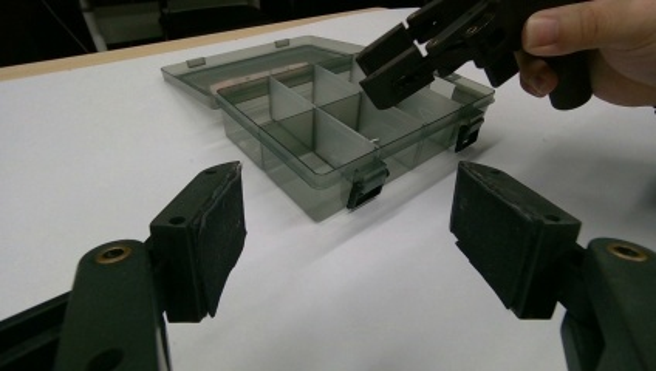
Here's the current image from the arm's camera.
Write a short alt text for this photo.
A hand holds a black gripper-like tool over an open, clear grey compartment box on a white table, seen between two black gripper jaws.
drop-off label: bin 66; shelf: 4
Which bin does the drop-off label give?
Bin 66
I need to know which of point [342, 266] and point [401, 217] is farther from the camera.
point [401, 217]
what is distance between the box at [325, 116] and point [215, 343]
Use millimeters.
around 159 mm
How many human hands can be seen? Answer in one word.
One
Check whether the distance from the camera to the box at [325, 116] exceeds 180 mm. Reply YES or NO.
YES
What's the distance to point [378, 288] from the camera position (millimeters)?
around 185 mm
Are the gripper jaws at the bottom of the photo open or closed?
The gripper jaws are open, with a wide gap between them.
